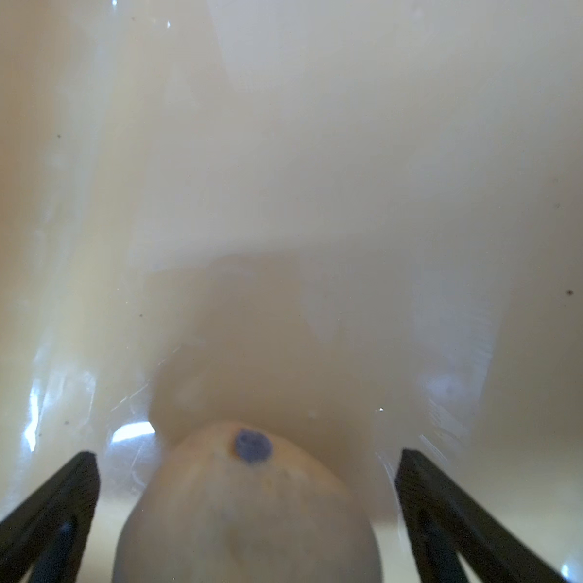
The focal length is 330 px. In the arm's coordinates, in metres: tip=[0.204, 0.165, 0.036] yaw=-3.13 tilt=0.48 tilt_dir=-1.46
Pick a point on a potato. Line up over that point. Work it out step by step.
Potato: pixel (241, 520)
Spot straight below the gripper: (249, 476)
Error right in the picture ≈ -0.001 m
Error up in the picture ≈ 0.001 m
Picture right, in the arm's axes = (cos(yaw), sin(yaw)) = (cos(-3.13), sin(-3.13)) = (-1.000, -0.012)
Picture up, in the arm's axes = (-sin(yaw), cos(yaw)) = (0.012, -1.000)
Move = error right · picture right + error up · picture up = -0.001 · (-1.000, -0.012) + 0.001 · (0.012, -1.000) = (0.001, -0.001) m
Goal = tip + move = (0.204, 0.165) + (0.001, -0.001) = (0.205, 0.164) m
Distance to move = √(0.001² + (-0.001)²) = 0.001 m
Lined up before the move (within 0.02 m)? 0.001 < 0.02, so yes
